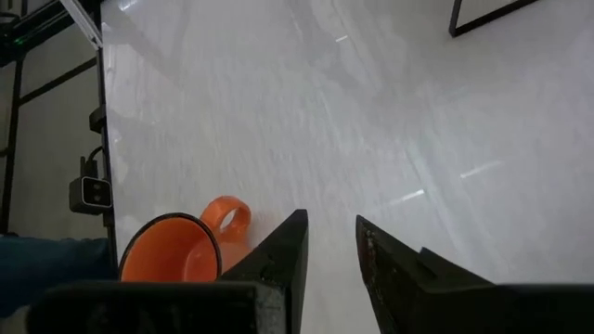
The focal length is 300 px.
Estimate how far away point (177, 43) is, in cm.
50.2
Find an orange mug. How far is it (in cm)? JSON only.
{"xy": [182, 250], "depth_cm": 34.3}
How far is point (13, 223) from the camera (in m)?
1.790
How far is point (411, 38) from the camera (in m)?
0.373
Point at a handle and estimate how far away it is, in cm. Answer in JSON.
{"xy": [225, 203], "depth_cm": 30.2}
